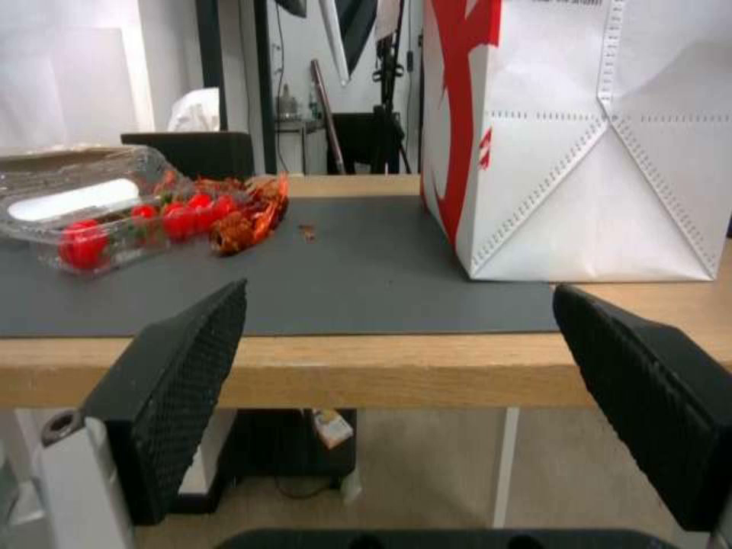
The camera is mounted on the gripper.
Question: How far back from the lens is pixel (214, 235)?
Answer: 0.364 metres.

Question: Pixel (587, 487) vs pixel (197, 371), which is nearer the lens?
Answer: Pixel (197, 371).

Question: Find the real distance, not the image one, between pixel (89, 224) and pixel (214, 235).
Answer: 0.116 metres.

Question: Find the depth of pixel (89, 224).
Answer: 0.352 metres.

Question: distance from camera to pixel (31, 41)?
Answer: 0.795 metres.

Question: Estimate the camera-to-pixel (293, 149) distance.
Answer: 1.915 metres.

